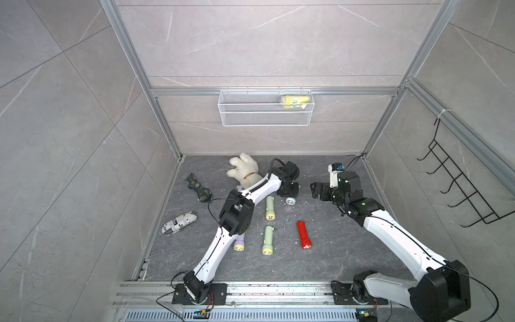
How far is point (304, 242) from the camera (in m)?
0.85
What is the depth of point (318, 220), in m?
0.95
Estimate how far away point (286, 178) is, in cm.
77.0
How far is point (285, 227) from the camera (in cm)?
92.8
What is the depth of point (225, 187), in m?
1.08
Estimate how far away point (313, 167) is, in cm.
116.7
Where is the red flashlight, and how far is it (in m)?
(306, 242), 0.850 m
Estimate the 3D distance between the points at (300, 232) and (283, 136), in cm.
55.5
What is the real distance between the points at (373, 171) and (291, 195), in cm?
64.4
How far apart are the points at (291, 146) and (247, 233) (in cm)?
60.5
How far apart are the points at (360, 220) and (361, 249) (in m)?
0.38
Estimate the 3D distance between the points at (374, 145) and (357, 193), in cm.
71.6
